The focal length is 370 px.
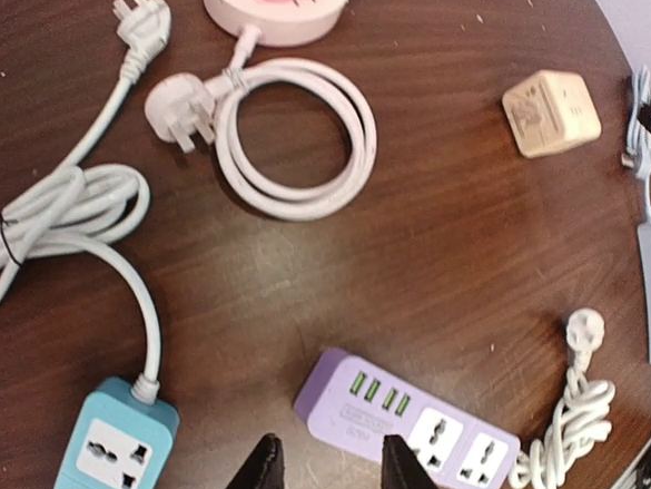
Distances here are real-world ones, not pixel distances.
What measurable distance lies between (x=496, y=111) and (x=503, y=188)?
6.8 cm

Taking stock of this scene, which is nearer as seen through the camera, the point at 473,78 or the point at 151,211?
the point at 151,211

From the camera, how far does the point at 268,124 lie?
220mm

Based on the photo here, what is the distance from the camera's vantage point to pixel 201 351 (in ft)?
0.64

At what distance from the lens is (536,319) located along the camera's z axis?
10.46 inches

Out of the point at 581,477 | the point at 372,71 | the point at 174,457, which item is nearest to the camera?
the point at 174,457

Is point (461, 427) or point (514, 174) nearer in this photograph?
point (461, 427)

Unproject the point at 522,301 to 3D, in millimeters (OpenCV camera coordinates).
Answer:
(154, 43, 262)

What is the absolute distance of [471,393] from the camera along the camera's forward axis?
240 millimetres

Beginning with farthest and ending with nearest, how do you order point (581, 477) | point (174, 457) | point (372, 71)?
point (581, 477)
point (372, 71)
point (174, 457)

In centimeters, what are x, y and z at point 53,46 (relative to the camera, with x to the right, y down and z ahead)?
(-18.2, -13.5, 18.3)

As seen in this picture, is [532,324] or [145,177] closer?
[145,177]

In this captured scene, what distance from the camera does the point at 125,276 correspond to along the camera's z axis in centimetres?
17.5

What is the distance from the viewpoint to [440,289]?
24.1 cm

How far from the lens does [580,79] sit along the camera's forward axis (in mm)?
240

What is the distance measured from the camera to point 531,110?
24.9 centimetres

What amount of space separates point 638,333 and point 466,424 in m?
0.29

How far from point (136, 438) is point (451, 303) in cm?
20.8

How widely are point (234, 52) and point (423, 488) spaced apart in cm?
24.7

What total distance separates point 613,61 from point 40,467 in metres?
0.72

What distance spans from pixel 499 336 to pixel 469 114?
17.2cm

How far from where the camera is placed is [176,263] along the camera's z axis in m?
0.20

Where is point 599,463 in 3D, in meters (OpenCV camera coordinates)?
(0.298, 0.235, 0.283)
